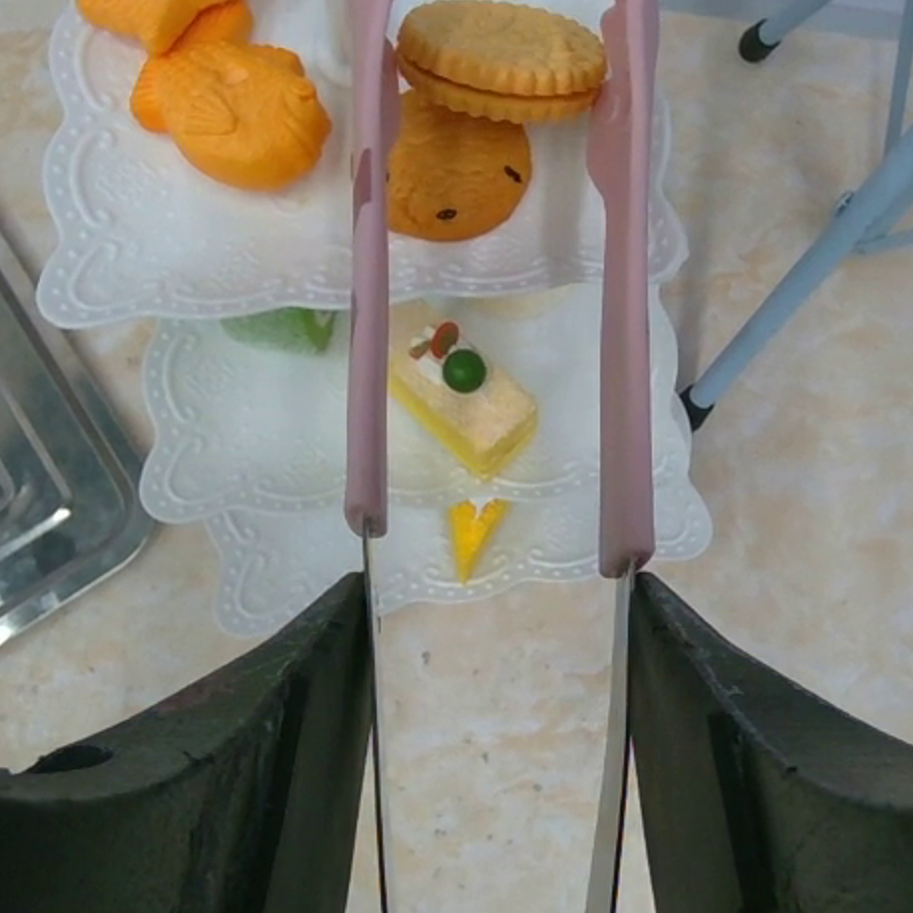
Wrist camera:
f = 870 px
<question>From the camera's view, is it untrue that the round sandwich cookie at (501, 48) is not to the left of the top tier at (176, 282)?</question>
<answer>No.</answer>
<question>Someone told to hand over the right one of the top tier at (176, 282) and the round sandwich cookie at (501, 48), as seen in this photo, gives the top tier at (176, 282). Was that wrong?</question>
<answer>Yes.</answer>
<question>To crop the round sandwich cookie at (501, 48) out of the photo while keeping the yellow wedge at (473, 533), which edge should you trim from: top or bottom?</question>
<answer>Top.</answer>
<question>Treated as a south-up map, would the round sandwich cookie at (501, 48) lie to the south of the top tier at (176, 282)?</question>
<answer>Yes.</answer>
